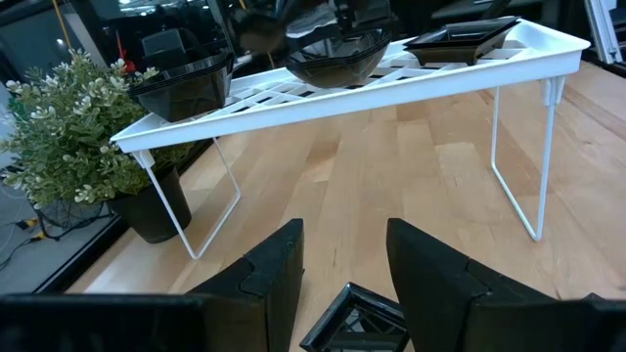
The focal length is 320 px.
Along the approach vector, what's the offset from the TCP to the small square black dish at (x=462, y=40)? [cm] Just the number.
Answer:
15.6
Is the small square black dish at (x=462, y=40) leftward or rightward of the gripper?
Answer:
right
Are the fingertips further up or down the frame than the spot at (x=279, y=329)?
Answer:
up
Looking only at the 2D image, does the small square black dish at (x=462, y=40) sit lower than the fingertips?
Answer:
no
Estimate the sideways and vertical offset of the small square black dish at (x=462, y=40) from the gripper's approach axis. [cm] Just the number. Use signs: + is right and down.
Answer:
9.7, -7.2
